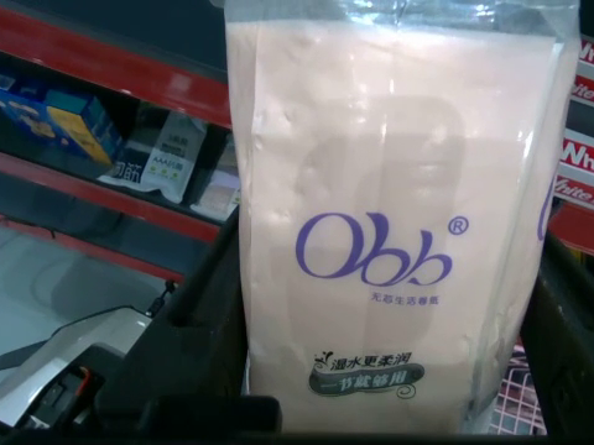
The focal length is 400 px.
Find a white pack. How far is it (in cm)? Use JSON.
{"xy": [399, 97], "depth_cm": 6.8}
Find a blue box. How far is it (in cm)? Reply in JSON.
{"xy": [60, 115], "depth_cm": 63.2}
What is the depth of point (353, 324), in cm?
8.3
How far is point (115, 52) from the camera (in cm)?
34.9
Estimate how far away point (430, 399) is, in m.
0.089
